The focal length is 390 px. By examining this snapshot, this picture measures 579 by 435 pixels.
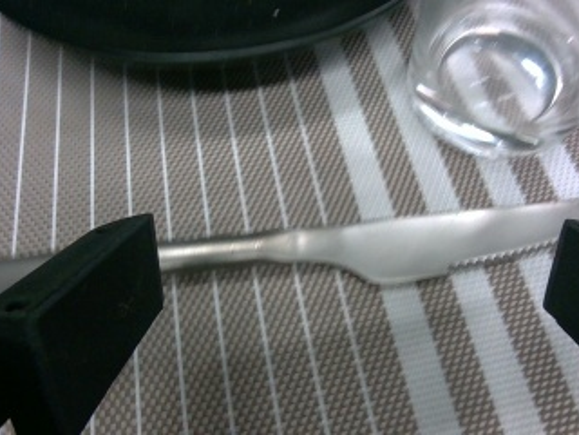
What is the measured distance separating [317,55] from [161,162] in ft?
0.243

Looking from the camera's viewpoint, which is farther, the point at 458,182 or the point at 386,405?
the point at 458,182

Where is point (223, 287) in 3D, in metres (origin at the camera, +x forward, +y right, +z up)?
(0.125, -0.020, -0.022)

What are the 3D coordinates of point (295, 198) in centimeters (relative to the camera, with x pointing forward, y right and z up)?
(13.4, 0.2, 0.6)

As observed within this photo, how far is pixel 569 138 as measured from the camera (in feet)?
0.445

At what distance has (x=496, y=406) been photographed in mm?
106

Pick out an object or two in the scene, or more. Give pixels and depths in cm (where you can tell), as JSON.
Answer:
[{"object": "clear glass", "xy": [512, 73]}, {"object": "black plate", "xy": [185, 22], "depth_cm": 15.4}, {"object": "metal knife", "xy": [368, 247], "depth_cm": 12.1}]

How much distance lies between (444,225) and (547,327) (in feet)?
0.140

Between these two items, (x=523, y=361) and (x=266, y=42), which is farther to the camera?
(x=266, y=42)

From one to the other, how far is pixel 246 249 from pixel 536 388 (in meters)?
0.094

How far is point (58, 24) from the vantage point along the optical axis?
15.1 centimetres

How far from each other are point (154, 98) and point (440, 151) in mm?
109

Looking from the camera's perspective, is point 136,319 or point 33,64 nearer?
point 136,319

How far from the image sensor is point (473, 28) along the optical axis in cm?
15.8

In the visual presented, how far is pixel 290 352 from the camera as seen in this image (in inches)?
4.56

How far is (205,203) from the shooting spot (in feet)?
0.446

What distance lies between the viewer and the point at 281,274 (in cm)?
12.5

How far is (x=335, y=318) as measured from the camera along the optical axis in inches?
4.67
